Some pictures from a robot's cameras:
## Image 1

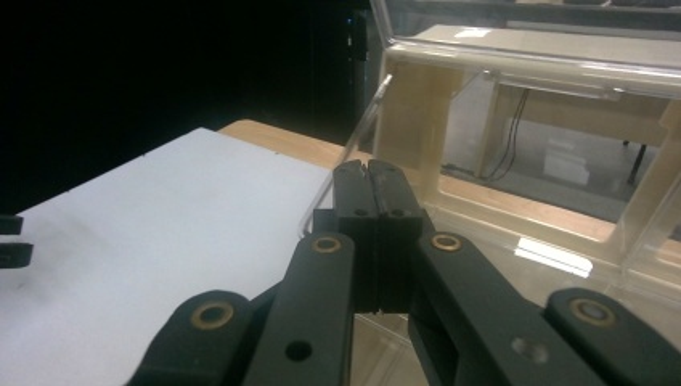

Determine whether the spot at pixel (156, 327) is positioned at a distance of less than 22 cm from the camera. no
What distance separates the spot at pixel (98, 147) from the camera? ~104.7 cm
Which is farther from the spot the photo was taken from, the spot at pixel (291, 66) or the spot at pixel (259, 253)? the spot at pixel (291, 66)
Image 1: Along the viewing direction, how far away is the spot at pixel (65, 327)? ~33.6 cm
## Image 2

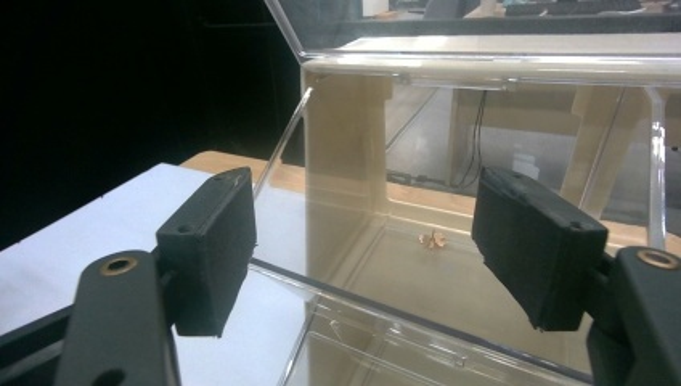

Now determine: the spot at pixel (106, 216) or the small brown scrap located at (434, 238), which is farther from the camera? the spot at pixel (106, 216)
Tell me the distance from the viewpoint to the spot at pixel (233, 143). ~146.3 cm
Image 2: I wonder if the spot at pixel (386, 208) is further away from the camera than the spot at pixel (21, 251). no
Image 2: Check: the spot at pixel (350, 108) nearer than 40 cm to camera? yes
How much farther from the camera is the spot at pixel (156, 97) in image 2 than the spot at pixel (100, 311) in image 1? 86.7 cm
